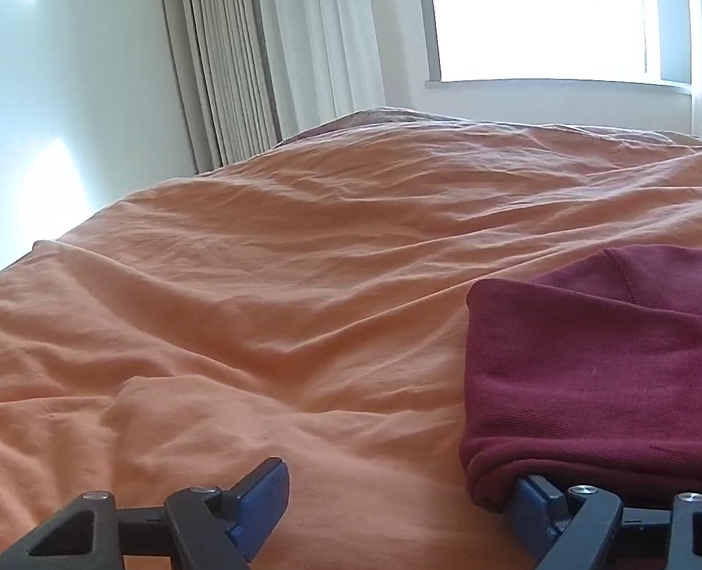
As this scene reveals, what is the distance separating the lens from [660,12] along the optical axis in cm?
227.2

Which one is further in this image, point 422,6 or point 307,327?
point 422,6

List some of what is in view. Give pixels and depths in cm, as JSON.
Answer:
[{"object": "shirt", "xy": [682, 382], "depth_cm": 16.9}, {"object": "bed", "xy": [269, 289], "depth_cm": 34.7}]

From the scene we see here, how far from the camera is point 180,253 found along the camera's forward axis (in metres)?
0.409

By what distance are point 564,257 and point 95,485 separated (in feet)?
0.990

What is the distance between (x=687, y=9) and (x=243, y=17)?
250.6 centimetres

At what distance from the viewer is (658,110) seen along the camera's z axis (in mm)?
2131

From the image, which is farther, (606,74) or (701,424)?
(606,74)

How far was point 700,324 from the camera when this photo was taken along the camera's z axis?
0.203 meters

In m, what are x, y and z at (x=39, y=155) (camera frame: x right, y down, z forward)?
(-1.221, -0.545, 1.608)

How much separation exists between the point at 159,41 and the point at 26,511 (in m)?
2.758

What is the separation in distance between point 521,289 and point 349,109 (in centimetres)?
242.2

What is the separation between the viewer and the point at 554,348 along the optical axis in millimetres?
208

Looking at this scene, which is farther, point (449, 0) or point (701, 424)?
point (449, 0)

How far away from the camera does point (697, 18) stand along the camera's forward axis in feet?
5.889

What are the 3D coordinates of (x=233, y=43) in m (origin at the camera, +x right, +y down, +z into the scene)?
(-0.651, -1.319, 2.398)

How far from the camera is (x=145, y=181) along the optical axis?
2299 millimetres

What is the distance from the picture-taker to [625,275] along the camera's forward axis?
0.839 ft
